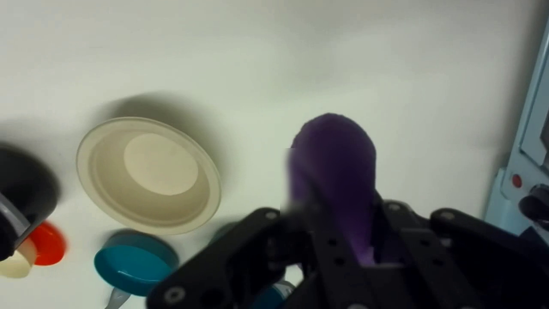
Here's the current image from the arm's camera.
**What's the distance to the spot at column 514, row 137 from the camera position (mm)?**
In this image, the depth of the spot at column 514, row 137 is roughly 333 millimetres.

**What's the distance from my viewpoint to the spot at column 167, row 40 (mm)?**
Looking through the camera, the spot at column 167, row 40 is about 298 millimetres away.

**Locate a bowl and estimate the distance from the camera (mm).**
column 160, row 163, 374 millimetres

